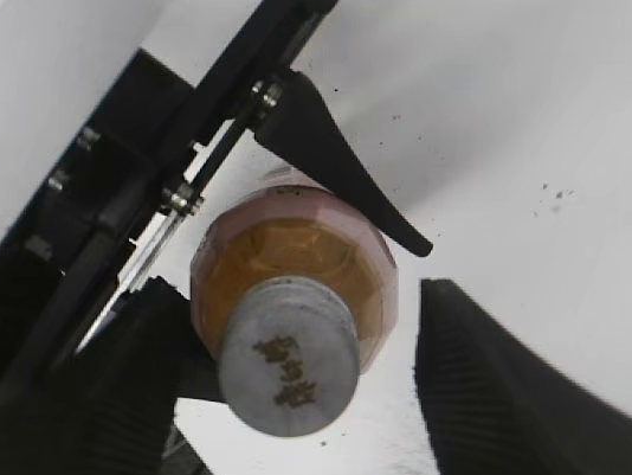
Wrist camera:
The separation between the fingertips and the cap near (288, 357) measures 0.8 centimeters.
